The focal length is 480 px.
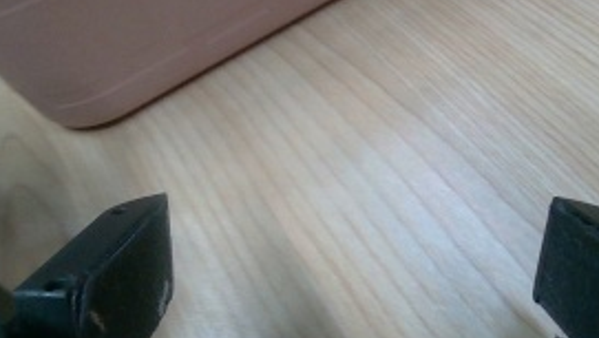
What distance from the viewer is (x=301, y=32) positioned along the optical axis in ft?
0.61

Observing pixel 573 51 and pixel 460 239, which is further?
pixel 573 51

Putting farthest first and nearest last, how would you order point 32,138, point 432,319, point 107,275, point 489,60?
point 32,138, point 489,60, point 432,319, point 107,275

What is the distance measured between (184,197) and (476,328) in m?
0.09

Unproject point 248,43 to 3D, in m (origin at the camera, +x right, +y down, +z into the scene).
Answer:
(-0.019, -0.047, 0.182)

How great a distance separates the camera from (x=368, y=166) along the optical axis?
0.14 meters

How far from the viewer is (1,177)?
176 mm

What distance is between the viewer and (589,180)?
0.12 m

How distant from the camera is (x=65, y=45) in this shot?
14.8cm

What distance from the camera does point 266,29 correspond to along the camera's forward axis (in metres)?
0.18

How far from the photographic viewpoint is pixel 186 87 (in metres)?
0.18

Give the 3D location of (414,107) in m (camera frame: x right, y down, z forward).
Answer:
(0.036, -0.019, 0.152)

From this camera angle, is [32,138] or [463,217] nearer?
[463,217]

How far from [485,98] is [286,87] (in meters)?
0.07

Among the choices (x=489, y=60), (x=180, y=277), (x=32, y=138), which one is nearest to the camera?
(x=180, y=277)

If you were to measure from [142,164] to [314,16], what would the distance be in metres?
0.09

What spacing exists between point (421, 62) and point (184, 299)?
0.350ft

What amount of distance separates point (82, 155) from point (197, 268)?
0.07 metres

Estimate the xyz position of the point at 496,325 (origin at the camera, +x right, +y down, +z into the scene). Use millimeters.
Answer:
(46, 37, 109)

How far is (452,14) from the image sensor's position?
0.17 m

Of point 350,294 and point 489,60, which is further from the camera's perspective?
point 489,60

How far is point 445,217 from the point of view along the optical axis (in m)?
0.13

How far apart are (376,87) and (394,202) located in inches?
1.77
